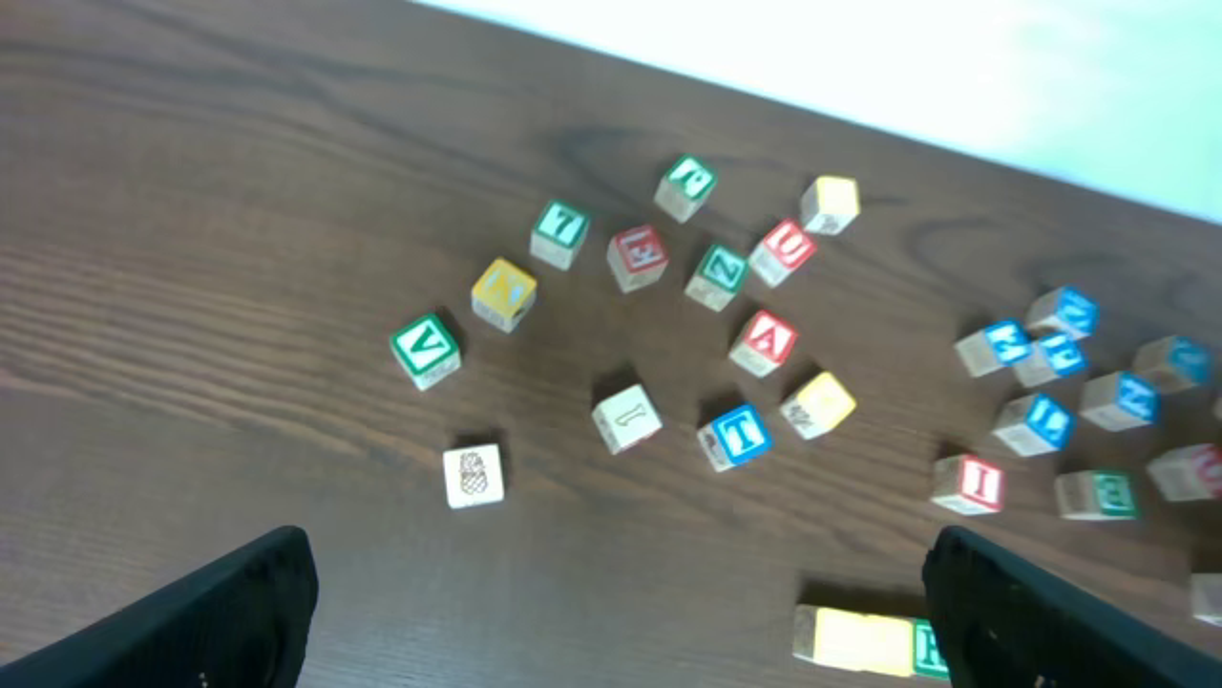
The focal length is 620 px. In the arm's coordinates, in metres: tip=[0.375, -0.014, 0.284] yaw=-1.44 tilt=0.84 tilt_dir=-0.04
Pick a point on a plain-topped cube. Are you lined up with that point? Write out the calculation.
Plain-topped cube: pixel (625, 417)
Where the gripper would land, going straight down: (513, 578)
Gap right in the picture ≈ 0.058 m
Gap up in the picture ≈ 0.091 m
Picture right, in the arm's axes = (cos(yaw), sin(yaw)) = (cos(-1.44), sin(-1.44)) = (0.130, -0.991)
Picture up, in the arm's axes = (-sin(yaw), cos(yaw)) = (0.991, 0.130)
Move = gap right · picture right + gap up · picture up = 0.058 · (0.130, -0.991) + 0.091 · (0.991, 0.130) = (0.098, -0.046) m
Goal = tip + move = (0.375, -0.014) + (0.098, -0.046) = (0.473, -0.060) m
Length of the move = √(0.098² + (-0.046)²) = 0.108 m
Lined up (within 0.02 m)? 0.108 ≥ 0.02, so no
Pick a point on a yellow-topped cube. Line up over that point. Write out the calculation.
Yellow-topped cube: pixel (503, 293)
Where the gripper would land, going straight down: (513, 578)
Gap right in the picture ≈ -0.020 m
Gap up in the picture ≈ 0.166 m
Picture right, in the arm's axes = (cos(yaw), sin(yaw)) = (cos(-1.44), sin(-1.44)) = (0.130, -0.991)
Picture up, in the arm's axes = (-sin(yaw), cos(yaw)) = (0.991, 0.130)
Move = gap right · picture right + gap up · picture up = -0.020 · (0.130, -0.991) + 0.166 · (0.991, 0.130) = (0.162, 0.041) m
Goal = tip + move = (0.375, -0.014) + (0.162, 0.041) = (0.537, 0.027) m
Length of the move = √(0.162² + 0.041²) = 0.167 m
Lined up already (within 0.02 m)? 0.167 ≥ 0.02, so no
